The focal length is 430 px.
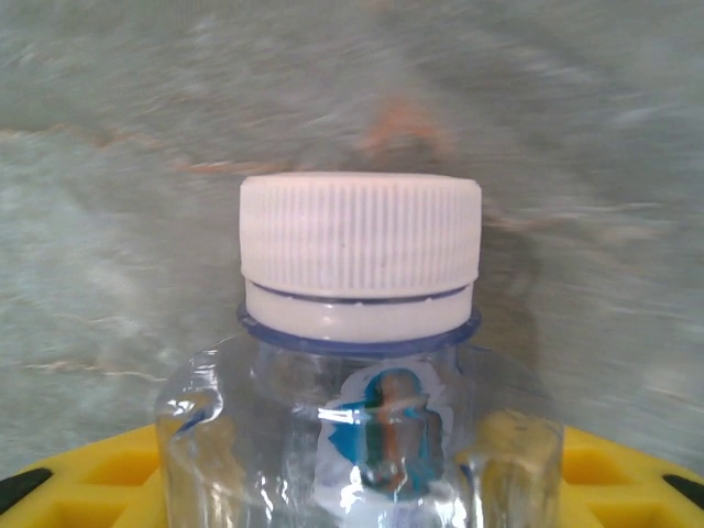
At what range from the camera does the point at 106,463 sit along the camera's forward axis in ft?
0.22

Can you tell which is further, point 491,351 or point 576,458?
point 491,351

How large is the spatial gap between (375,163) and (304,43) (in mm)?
30

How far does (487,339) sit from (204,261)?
0.07m

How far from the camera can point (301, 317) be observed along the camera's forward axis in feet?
0.25

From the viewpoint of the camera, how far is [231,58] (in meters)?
0.10

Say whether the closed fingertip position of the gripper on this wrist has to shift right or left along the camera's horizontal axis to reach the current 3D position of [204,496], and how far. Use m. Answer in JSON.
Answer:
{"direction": "left", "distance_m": 0.022}

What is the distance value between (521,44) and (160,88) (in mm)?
80

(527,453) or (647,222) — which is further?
(647,222)

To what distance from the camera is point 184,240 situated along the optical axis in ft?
0.34

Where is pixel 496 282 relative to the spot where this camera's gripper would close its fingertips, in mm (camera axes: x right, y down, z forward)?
(32, -31, 3)

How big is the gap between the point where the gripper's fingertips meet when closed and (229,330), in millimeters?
37

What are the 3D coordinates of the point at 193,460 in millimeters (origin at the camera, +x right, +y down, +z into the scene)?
(-24, 30, 67)

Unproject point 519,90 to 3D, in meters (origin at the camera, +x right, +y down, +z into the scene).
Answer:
(0.036, -0.036, 0.090)

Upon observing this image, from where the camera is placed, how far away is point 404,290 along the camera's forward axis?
7.4cm

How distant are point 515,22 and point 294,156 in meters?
0.05

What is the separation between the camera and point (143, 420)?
0.369 feet

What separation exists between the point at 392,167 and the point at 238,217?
0.04 m

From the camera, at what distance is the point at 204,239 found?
10.3cm

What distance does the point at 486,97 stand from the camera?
3.58 inches

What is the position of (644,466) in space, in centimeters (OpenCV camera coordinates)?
(4.5, 3.1, 6.5)

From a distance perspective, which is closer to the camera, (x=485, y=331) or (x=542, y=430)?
(x=542, y=430)

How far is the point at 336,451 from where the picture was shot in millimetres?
63

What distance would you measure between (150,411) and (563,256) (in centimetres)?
10.8

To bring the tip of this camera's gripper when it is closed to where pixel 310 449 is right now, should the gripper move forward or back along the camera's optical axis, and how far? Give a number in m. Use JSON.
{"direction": "back", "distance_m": 0.030}
